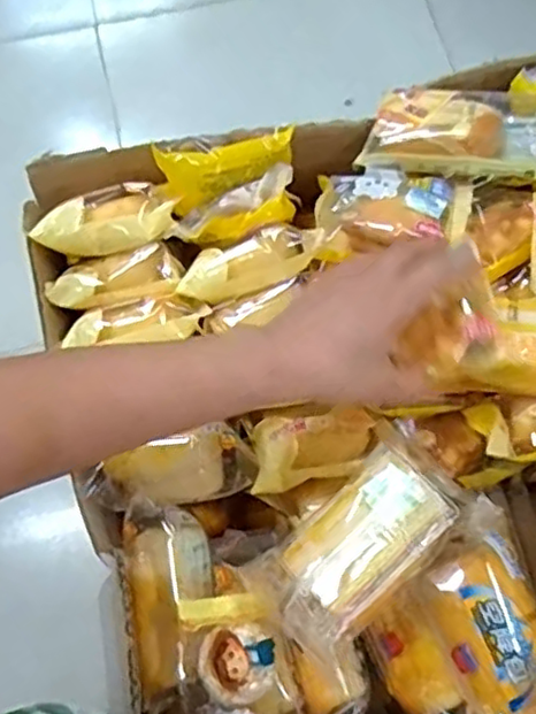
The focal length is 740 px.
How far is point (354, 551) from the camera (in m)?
0.427
